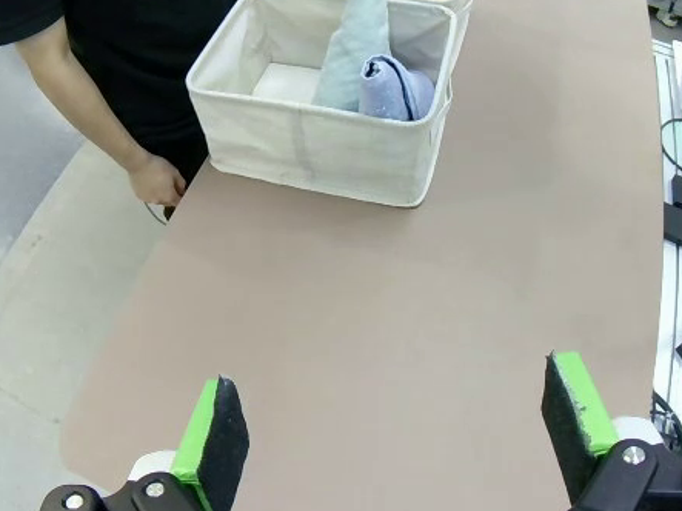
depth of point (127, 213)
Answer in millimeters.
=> 1738 mm
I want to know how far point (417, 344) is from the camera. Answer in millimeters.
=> 578 mm
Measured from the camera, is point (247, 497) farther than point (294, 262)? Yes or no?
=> no
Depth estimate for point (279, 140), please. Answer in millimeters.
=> 617 mm
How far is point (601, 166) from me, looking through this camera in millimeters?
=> 681 mm
